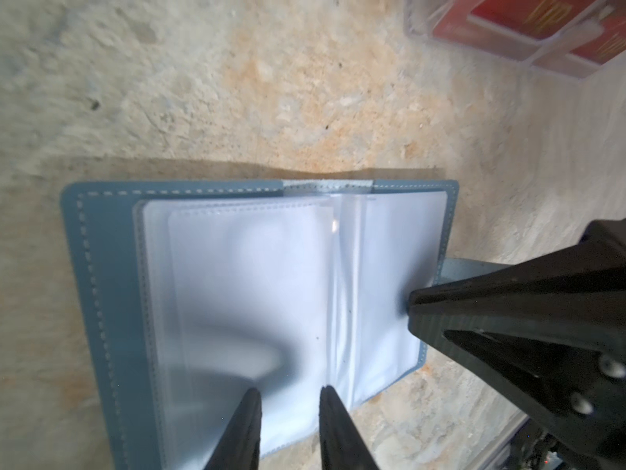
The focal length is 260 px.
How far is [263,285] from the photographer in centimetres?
8.9

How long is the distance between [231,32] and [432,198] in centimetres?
11.1

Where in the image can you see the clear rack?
[563,63]

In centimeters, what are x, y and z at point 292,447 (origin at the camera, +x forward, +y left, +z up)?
(11.9, 1.0, -9.4)

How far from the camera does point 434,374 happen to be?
182 millimetres

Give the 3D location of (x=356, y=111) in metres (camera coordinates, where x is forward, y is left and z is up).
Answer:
(0.110, -0.017, 0.046)

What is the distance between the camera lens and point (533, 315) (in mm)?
103

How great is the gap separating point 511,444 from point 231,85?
0.405 metres

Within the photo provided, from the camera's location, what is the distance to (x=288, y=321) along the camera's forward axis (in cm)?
9.7

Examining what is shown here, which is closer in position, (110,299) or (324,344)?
(110,299)

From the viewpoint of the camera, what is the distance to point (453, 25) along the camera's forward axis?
12.4cm

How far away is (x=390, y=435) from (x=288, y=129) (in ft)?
0.584

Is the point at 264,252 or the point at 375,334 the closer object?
the point at 264,252

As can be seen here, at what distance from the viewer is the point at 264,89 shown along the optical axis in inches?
3.44

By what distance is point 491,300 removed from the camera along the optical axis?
11.4 centimetres

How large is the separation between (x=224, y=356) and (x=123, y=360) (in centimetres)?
3.0

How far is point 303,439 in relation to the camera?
118 mm

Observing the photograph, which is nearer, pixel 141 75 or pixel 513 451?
pixel 141 75
